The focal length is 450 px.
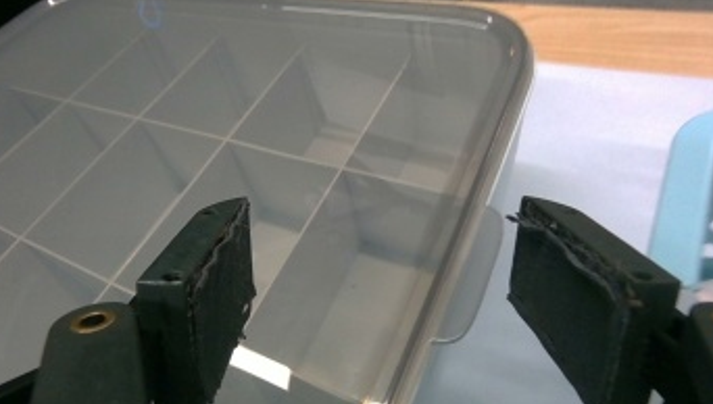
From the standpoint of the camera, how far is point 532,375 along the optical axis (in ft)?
0.582

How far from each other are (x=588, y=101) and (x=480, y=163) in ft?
0.515

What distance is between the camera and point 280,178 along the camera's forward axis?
0.198m

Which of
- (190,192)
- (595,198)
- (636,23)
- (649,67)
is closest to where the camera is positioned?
(190,192)

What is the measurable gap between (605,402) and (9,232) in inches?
9.32

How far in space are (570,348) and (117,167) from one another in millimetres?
208

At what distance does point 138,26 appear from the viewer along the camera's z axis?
0.945ft

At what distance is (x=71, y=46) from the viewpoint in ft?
0.947

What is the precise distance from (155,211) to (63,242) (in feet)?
0.137

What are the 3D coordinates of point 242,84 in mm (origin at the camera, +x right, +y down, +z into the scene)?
(-59, -61, 234)

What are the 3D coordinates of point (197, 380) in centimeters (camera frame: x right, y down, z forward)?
(-2.4, 2.7, 6.8)

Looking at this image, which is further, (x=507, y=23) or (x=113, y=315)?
(x=507, y=23)

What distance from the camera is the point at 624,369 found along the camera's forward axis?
69 millimetres

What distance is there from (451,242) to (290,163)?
9.1 cm

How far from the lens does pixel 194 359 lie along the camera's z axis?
0.067 meters

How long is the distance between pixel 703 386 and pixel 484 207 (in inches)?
3.24

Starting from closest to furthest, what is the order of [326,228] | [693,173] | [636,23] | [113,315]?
[113,315] < [693,173] < [326,228] < [636,23]

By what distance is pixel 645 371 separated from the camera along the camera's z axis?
2.72 inches

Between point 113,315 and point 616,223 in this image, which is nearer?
point 113,315

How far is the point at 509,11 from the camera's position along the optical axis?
359mm

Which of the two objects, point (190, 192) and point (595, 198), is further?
point (595, 198)

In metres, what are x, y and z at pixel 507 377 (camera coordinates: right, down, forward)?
(0.059, 0.069, 0.179)

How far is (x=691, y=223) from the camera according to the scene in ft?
0.378
